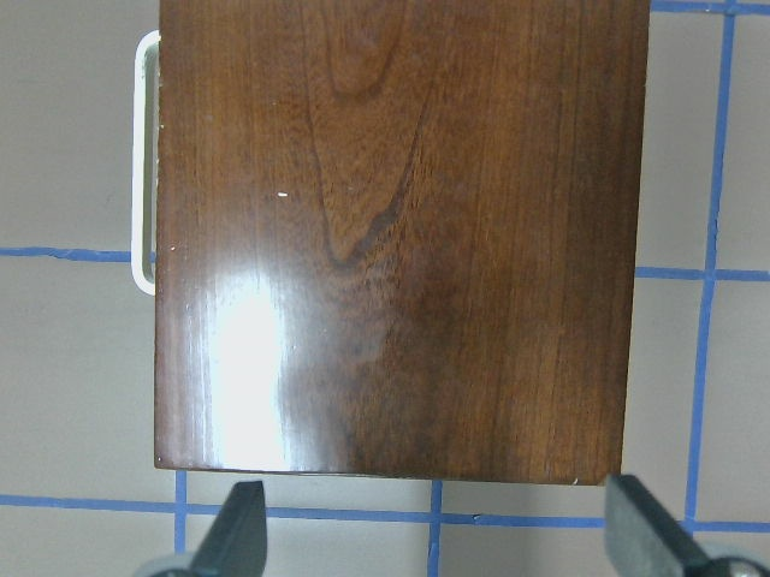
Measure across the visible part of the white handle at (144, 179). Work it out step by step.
Actual span: about 16.6 cm
Endpoints: (142, 290), (147, 34)
Span in the image = sqrt((147 - 142)^2 + (290 - 34)^2) = 256 px
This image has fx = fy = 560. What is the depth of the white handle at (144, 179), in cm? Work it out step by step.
Distance = focal length * actual span / span in the image = 560 * 16.6 / 256 = 36.3 cm
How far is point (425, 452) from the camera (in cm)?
30.6
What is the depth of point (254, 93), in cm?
29.4
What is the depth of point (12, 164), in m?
0.510
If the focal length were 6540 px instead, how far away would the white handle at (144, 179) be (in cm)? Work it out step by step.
Distance = focal length * actual span / span in the image = 6540 * 16.6 / 256 = 424.1 cm
